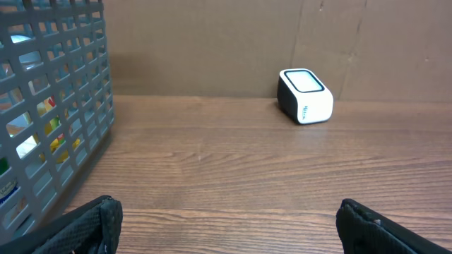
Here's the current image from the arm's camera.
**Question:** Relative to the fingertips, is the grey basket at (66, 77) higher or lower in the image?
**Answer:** Higher.

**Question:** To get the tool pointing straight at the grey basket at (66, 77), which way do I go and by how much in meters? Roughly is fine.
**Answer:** Left by 0.18 meters, up by 0.01 meters.

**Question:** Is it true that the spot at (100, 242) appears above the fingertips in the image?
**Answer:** No.

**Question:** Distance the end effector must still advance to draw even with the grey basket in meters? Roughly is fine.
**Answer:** 0.18 meters.

